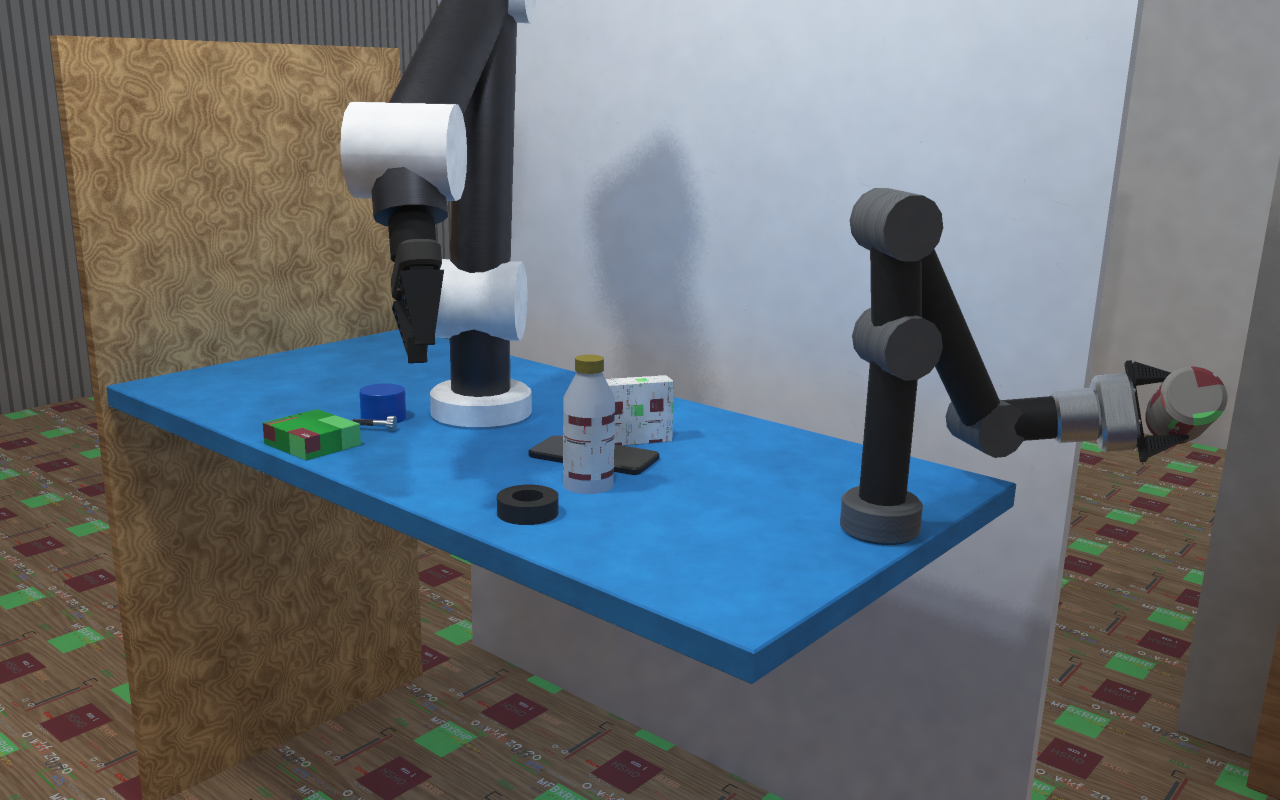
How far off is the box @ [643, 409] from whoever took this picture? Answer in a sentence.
The image puts the box @ [643, 409] at a depth of 4.3 ft.
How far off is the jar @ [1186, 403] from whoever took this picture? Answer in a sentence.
Along the camera's viewing axis, the jar @ [1186, 403] is 3.7 ft out.
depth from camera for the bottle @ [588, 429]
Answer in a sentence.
The scene depth at the bottle @ [588, 429] is 3.8 ft.
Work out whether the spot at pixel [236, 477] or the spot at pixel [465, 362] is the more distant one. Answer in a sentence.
Comparing the spot at pixel [236, 477] with the spot at pixel [465, 362], the object at greater depth is the spot at pixel [236, 477].
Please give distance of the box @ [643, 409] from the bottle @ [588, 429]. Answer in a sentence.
distance from the box @ [643, 409] to the bottle @ [588, 429] is roughly 0.6 ft
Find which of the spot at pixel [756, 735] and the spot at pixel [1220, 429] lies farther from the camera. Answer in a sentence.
Between the spot at pixel [756, 735] and the spot at pixel [1220, 429], the greater distance from the camera belongs to the spot at pixel [1220, 429].
